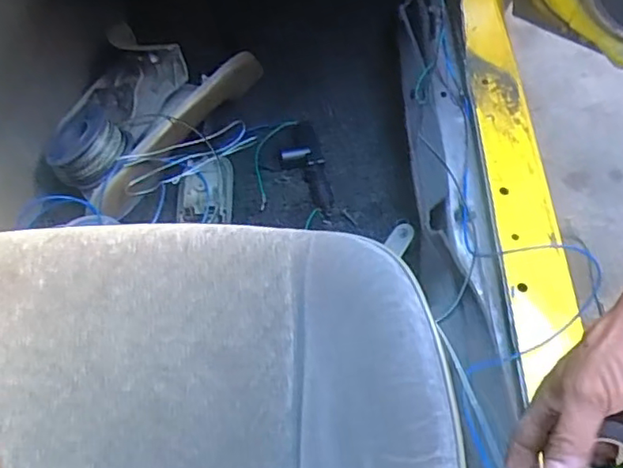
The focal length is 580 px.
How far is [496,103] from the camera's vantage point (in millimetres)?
731

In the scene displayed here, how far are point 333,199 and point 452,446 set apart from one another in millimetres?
439

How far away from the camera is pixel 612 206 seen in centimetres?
98.1

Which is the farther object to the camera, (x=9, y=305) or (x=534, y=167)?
(x=534, y=167)

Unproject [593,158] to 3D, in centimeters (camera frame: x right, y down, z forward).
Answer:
(49.4, -13.2, 102.5)

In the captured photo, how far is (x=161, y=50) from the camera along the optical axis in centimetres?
77.3

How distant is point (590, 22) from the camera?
716 mm

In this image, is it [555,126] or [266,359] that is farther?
[555,126]

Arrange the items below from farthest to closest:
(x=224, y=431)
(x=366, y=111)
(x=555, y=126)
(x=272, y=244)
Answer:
(x=555, y=126) → (x=366, y=111) → (x=272, y=244) → (x=224, y=431)

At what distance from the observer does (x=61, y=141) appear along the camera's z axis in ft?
2.451

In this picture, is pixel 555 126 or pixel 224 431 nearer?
pixel 224 431

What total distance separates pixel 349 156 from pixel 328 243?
0.384 m

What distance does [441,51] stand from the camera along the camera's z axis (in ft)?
2.408

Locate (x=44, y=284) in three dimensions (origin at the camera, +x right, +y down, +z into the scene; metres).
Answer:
(-0.204, 0.038, 0.446)

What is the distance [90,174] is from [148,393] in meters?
0.416

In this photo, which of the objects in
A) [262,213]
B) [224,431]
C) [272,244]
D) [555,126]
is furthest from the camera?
[555,126]

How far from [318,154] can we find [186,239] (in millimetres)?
391

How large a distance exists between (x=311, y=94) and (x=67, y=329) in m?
0.582

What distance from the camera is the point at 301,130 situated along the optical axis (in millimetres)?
841

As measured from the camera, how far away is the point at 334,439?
1.260 feet

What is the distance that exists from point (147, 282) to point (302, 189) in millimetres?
376

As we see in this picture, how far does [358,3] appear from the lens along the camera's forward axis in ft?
3.101

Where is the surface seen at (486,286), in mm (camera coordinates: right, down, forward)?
(184, 55, 615)
